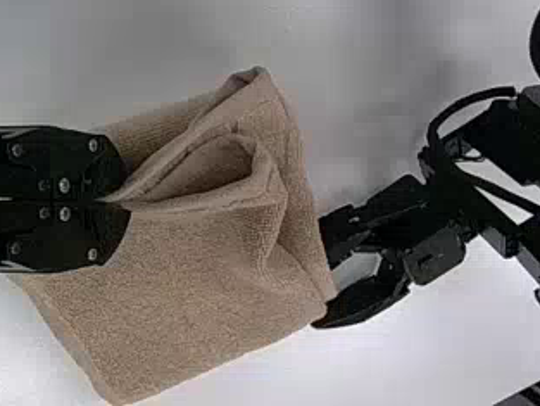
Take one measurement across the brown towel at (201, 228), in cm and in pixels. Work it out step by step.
True span ≈ 18.7 cm
Opposite edges: (35, 302), (305, 183)
Span in the image = sqrt((305 - 35)^2 + (302 - 183)^2) = 295 px
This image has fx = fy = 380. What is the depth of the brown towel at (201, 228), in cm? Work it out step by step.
Distance = focal length * true span / span in the image = 380 * 18.7 / 295 = 24.1 cm
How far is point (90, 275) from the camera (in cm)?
23.3
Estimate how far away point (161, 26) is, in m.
0.232
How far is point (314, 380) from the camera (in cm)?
38.5
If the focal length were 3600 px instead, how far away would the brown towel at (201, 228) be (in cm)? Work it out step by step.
Distance = focal length * true span / span in the image = 3600 * 18.7 / 295 = 228.2 cm
